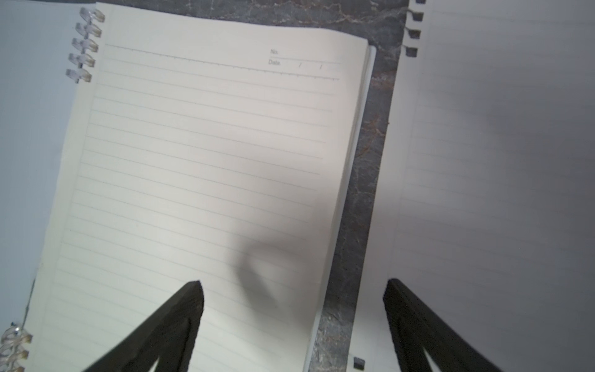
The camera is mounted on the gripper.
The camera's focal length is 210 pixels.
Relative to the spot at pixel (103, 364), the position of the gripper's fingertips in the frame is higher.
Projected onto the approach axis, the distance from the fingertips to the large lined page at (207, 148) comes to 6.0 centimetres.
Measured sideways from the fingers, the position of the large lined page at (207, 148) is 5.3 centimetres left.
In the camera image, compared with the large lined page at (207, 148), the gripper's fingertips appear lower.
